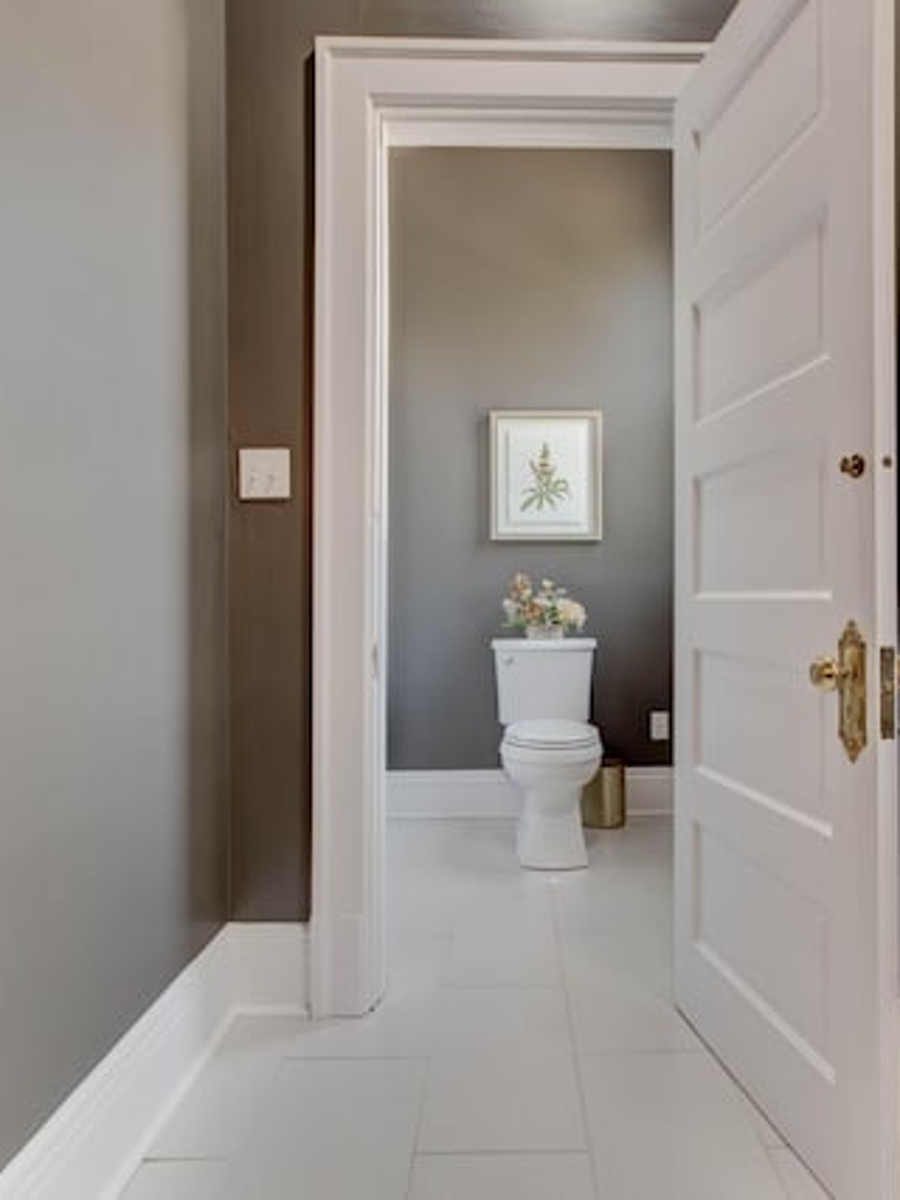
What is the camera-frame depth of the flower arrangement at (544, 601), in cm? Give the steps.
Edges: (501, 608), (586, 609)
True size across the line of sight ≈ 35.8 cm
Apparent size = √((586 − 501)² + (609 − 608)²) = 85 px
Focal length ≈ 850 px
Depth = focal length × true size ÷ apparent size = 850 × 35.8 ÷ 85 = 358.0 cm
